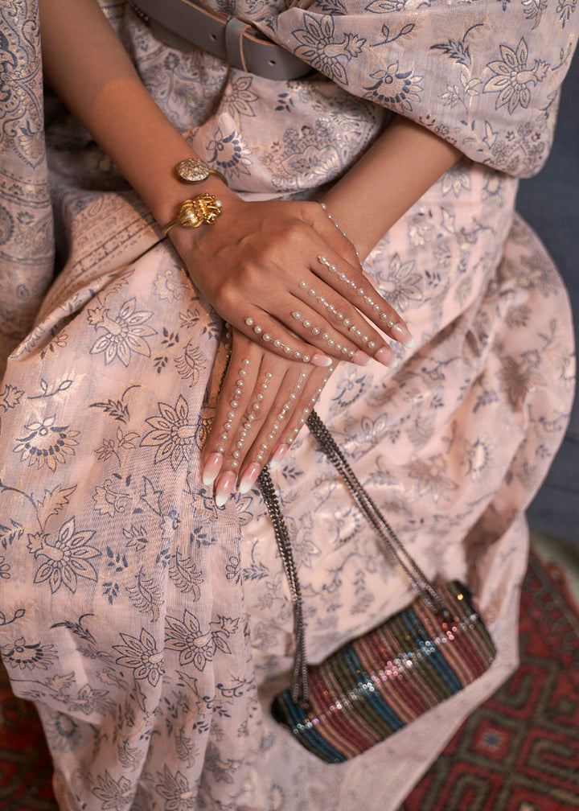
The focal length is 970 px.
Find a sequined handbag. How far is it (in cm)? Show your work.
Position in the image: (382, 652)
Edge pixels: (314, 412), (382, 738)
Size in pixels = √((382 - 314)² + (738 - 412)²) = 333 px
Real size ≈ 28.4 cm
Distance = focal length · real size / size in pixels = 970 · 28.4 / 333 = 82.7 cm
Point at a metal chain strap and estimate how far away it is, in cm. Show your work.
Position in the image: (371, 518)
Edge pixels: (305, 706), (313, 411)
Size in pixels = √((313 - 305)² + (706 - 411)²) = 295 px
Real size ≈ 24.5 cm
Distance = focal length · real size / size in pixels = 970 · 24.5 / 295 = 80.6 cm
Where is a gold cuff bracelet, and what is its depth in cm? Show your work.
Position in the image: (196, 212)
Edge pixels: (163, 228), (219, 200)
Size in pixels = √((219 - 163)² + (228 - 200)²) = 63 px
Real size ≈ 4.9 cm
Distance = focal length · real size / size in pixels = 970 · 4.9 / 63 = 75.4 cm
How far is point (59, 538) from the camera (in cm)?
70.3
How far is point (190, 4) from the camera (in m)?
0.77
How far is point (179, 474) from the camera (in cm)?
70.7
